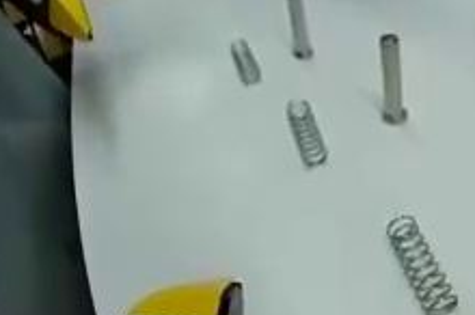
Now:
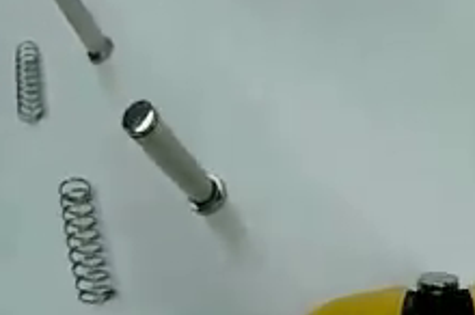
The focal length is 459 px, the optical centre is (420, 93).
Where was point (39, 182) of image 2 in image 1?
[262, 115]
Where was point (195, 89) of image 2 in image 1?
[384, 76]
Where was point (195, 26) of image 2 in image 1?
[377, 49]
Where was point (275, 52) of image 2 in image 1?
[434, 62]
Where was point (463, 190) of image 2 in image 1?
out of view
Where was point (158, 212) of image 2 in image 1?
[365, 126]
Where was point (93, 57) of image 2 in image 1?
[303, 58]
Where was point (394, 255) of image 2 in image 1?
out of view
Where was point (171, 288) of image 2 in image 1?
[376, 159]
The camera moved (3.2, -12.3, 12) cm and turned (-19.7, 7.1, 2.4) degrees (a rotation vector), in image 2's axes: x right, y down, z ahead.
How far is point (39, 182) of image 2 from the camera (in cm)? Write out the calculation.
Match in image 1: (262, 115)
Lens distortion: too large to triangulate
Estimated depth ~ 15.8 cm
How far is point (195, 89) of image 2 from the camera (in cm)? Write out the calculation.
Match in image 1: (384, 76)
Lens distortion: too large to triangulate
Estimated depth ~ 19.1 cm
